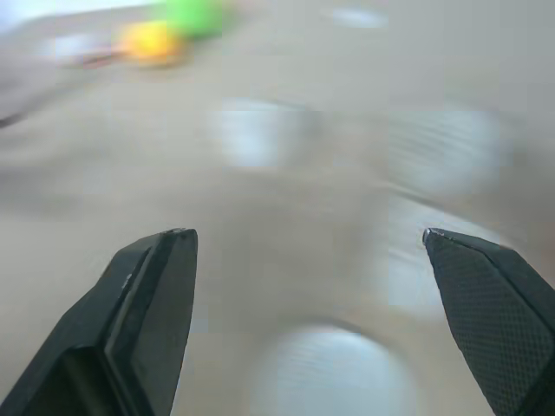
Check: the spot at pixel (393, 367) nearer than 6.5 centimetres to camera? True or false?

false

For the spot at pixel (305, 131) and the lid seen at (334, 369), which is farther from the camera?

spot at pixel (305, 131)

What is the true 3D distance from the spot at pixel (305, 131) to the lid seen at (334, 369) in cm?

18.3

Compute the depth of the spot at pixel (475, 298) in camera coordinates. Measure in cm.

7.7

